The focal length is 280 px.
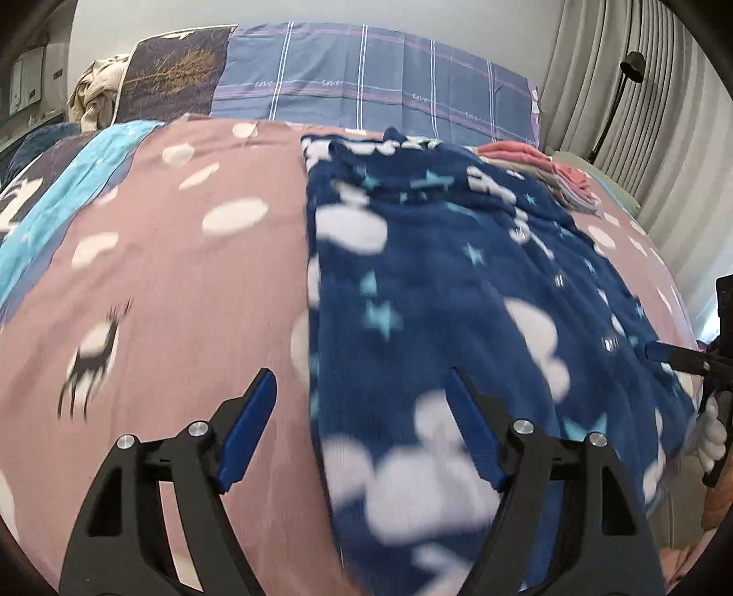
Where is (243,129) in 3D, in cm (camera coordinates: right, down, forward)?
(-28.7, -40.2, 53.9)

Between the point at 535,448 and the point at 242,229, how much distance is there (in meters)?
0.25

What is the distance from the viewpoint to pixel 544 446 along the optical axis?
5.9cm

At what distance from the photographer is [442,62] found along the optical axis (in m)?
0.88

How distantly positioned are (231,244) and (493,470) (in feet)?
0.76

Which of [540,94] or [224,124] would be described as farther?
[540,94]

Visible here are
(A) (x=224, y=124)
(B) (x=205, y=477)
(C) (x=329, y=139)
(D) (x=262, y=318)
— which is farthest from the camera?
(A) (x=224, y=124)

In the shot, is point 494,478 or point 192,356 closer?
point 494,478

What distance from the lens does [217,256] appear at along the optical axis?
0.669ft

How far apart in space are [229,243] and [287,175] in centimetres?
12.6

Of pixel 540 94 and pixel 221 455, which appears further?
pixel 540 94

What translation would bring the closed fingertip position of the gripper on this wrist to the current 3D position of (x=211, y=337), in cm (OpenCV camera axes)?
(-9.6, -1.1, 2.8)

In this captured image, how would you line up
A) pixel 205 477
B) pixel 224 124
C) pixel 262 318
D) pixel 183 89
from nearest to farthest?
pixel 205 477, pixel 262 318, pixel 224 124, pixel 183 89

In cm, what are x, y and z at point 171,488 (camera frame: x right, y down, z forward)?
(-9.9, 9.8, 9.5)

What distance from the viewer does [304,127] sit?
0.72 m

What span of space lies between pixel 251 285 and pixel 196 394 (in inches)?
3.39

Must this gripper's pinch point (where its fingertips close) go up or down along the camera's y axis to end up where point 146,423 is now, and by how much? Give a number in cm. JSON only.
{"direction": "down", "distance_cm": 3.6}

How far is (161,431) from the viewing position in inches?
4.44

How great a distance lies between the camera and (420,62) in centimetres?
86.0

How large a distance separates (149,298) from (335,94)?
99.0cm

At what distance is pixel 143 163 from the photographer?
0.35m

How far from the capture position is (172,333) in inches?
6.10

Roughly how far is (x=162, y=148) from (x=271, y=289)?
0.49m

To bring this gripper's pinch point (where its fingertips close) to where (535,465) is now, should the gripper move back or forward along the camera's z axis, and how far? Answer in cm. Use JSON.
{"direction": "back", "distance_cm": 7.7}

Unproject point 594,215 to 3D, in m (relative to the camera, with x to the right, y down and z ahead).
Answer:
(0.525, -0.191, 0.464)

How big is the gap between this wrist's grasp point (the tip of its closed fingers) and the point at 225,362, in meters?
0.08

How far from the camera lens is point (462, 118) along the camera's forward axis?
0.96 meters
